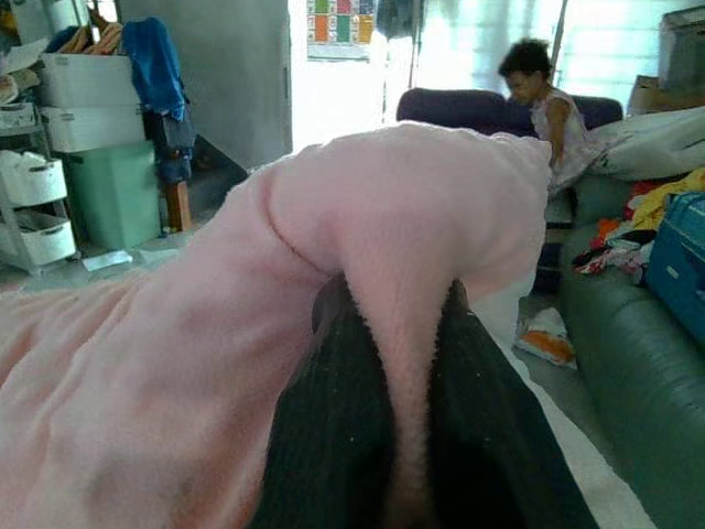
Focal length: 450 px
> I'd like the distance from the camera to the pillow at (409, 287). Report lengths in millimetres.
70
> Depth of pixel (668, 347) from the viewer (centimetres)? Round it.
96
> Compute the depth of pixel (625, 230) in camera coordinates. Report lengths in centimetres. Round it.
139
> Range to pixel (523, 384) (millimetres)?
63
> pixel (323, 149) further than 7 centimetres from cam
Yes.
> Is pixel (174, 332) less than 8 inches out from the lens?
Yes.
